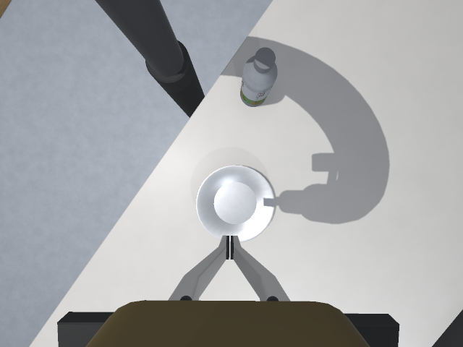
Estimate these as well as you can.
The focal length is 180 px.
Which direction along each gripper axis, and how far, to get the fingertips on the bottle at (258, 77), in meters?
0.044 meters to the right, 0.204 meters up and 0.128 meters forward.
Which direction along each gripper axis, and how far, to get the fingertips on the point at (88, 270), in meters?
0.321 meters to the left, 0.171 meters down and 0.238 meters forward.
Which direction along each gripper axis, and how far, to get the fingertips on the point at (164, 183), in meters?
0.145 meters to the left, 0.028 meters up and 0.237 meters forward.
